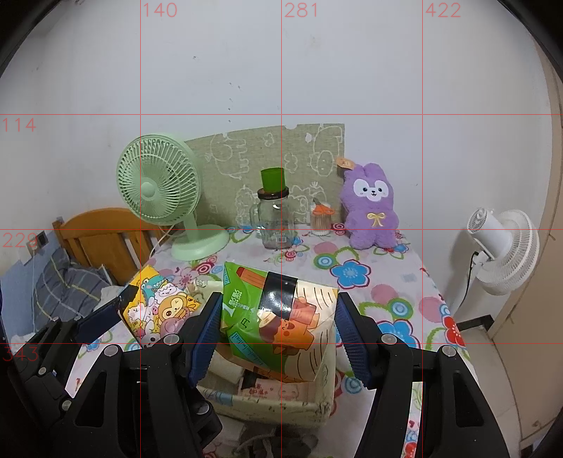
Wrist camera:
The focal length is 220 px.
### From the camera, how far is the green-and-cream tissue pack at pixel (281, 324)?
10.5 centimetres

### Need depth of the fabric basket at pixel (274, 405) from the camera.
13.7 centimetres

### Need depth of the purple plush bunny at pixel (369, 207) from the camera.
46.4 centimetres

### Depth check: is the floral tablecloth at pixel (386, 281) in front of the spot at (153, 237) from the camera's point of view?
yep

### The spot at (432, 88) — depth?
37.5 centimetres

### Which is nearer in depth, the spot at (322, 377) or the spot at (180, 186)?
the spot at (322, 377)

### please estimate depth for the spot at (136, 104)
47.5 centimetres

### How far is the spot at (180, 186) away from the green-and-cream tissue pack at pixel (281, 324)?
37.9 centimetres

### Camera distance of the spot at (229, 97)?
47.3 centimetres

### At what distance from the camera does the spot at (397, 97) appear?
41.7 centimetres

